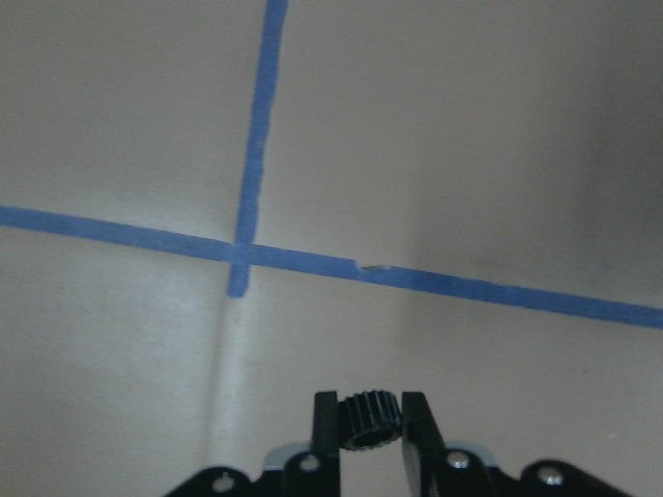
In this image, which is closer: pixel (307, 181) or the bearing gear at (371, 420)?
the bearing gear at (371, 420)
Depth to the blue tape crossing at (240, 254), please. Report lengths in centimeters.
23.3 cm
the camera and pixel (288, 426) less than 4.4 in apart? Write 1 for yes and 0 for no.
0
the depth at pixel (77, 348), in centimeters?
23.8 cm
